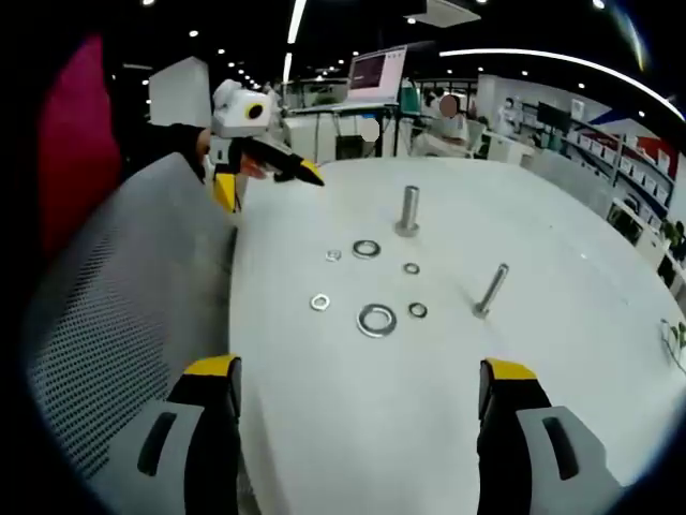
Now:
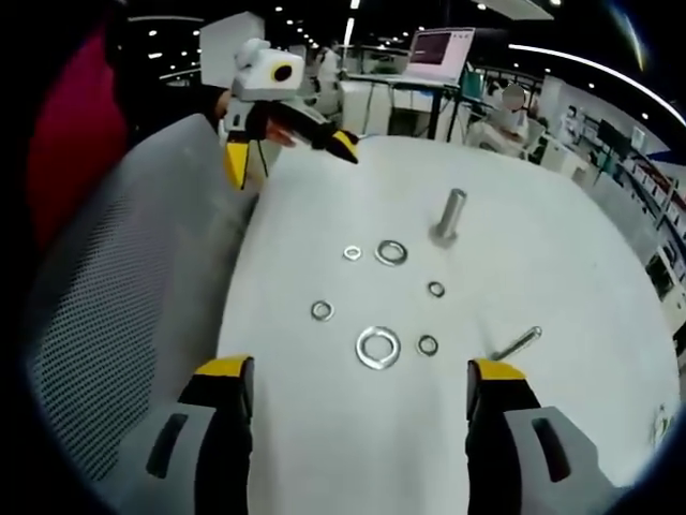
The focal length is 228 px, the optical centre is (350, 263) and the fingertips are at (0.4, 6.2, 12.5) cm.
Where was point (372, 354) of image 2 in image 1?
[372, 326]
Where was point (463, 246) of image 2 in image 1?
[426, 233]
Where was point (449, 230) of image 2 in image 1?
[411, 222]
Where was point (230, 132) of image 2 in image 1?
[217, 165]
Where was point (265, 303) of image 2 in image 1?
[266, 306]
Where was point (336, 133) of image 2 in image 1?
[302, 161]
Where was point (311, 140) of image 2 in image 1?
[282, 169]
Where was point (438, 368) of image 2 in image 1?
[431, 327]
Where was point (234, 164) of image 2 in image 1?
[225, 191]
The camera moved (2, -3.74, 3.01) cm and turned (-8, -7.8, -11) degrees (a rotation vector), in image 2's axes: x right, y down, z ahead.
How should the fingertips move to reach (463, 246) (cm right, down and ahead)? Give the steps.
Match in image 1: (426, 233)
Lens distortion: small
Without the rotation = (426, 233) rotated by (8, 7.8, 11) degrees = (473, 217)
Shift in y = 217 - 246 = -29 px
Pixels from centre = 217 - 263 = -46 px
Depth = (focal length * move down - pixels from centre * move ahead) / shift = (228 * (-3.74) - (-46) * 3.01) / (-29) = (-852.72 - (-138.46)) / (-29) = -714.26 / (-29) = 24.6 cm
Right of the camera ≈ 13.3 cm
Down from the camera ≈ -2.0 cm
From the fingertips = (right, down, depth) - fingertips = (13.3, -2.0, 24.6) - (0.4, 6.2, 12.5) = (12.9, -8.2, 12.1) cm
Between the fingers? no
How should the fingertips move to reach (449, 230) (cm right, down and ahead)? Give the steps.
Match in image 1: (411, 222)
Lens distortion: small
Without the rotation = (411, 222) rotated by (8, 7.8, 11) degrees = (459, 202)
Shift in y = 202 - 230 = -28 px
Pixels from centre = 202 - 263 = -61 px
Depth = (focal length * move down - pixels from centre * move ahead) / shift = (228 * (-3.74) - (-61) * 3.01) / (-28) = (-852.72 - (-183.61)) / (-28) = -669.11 / (-28) = 23.9 cm
Right of the camera ≈ 11.2 cm
Down from the camera ≈ -3.7 cm
From the fingertips = (right, down, depth) - fingertips = (11.2, -3.7, 23.9) - (0.4, 6.2, 12.5) = (10.8, -9.9, 11.4) cm
Between the fingers? no
